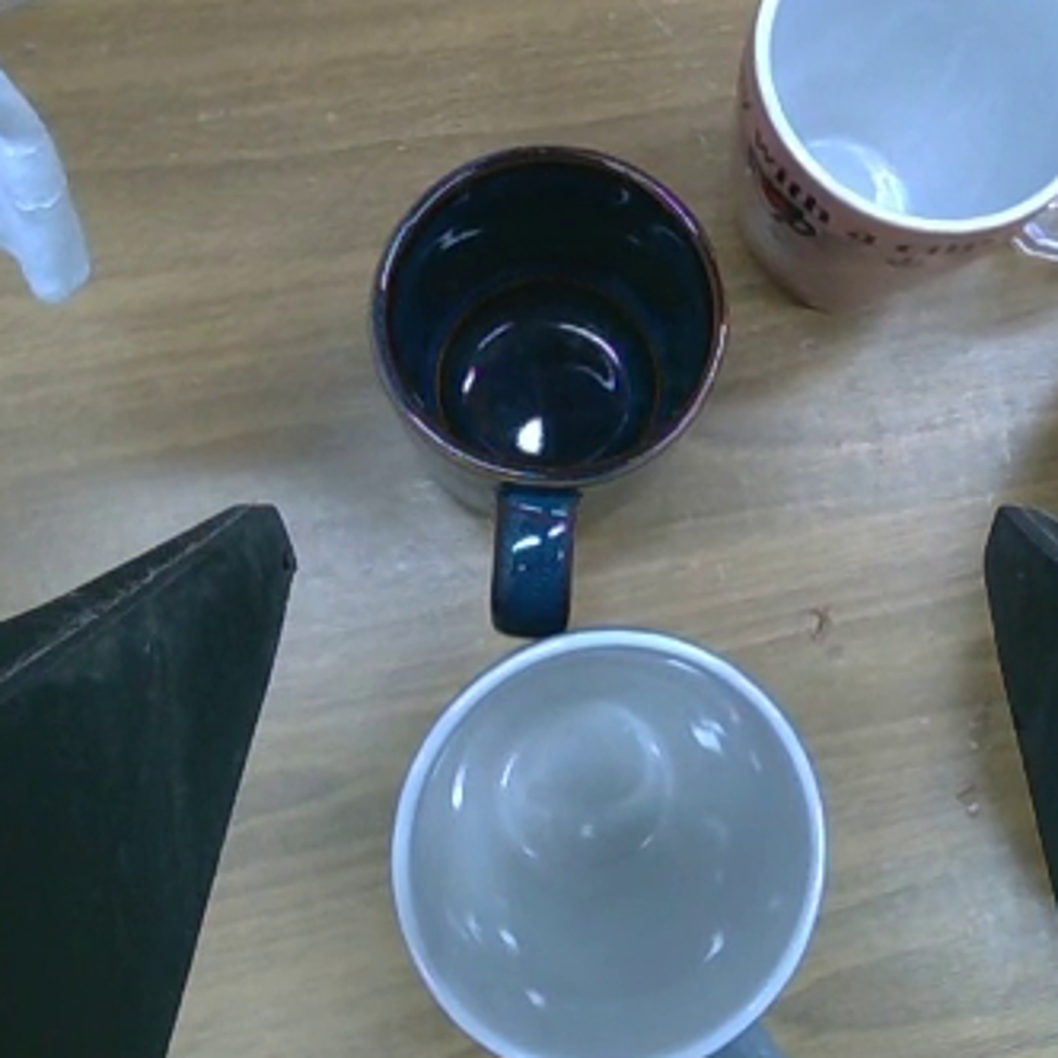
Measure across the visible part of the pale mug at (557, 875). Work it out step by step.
True span: about 6.7 cm
Edges: (392, 869), (819, 885)
Apparent span = sqrt((819 - 392)^2 + (885 - 869)^2) = 427 px
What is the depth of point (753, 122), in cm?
23.7
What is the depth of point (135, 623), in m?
0.11
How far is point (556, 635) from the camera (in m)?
0.20
